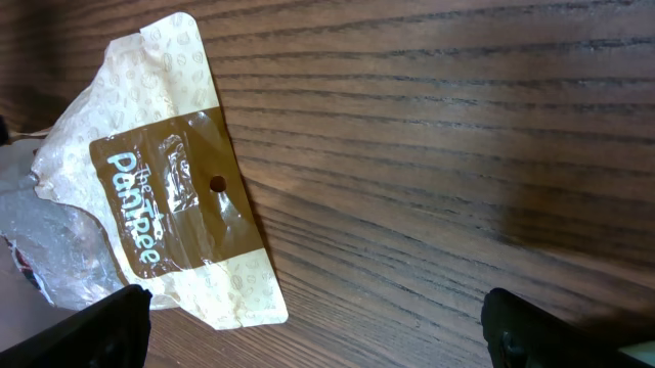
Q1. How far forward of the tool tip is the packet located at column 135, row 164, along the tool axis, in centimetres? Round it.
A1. 7cm

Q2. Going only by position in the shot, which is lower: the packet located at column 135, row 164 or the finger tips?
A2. the finger tips

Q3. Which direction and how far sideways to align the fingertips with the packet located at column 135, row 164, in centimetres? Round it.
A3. 9cm left

